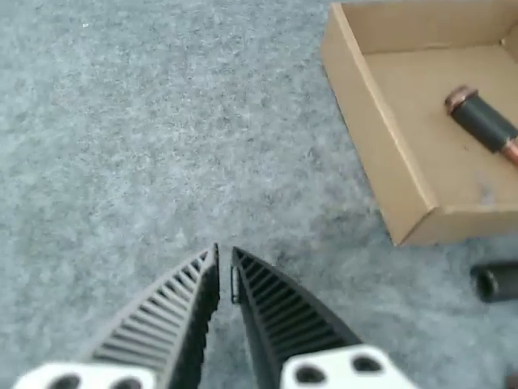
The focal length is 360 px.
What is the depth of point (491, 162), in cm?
19.4
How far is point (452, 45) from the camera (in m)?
0.234
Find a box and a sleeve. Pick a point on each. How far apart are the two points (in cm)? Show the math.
Box: pixel (380, 155), depth ≈ 16.9 cm
Sleeve: pixel (495, 280), depth ≈ 15.9 cm
Difference across the image ≈ 7.3 cm
Depth difference = 16.9 - 15.9 = 1.0 cm
Distance = sqrt(difference across the image^2 + depth difference^2) = sqrt(7.3^2 + 1.0^2) = 7.4 cm
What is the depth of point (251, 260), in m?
0.116
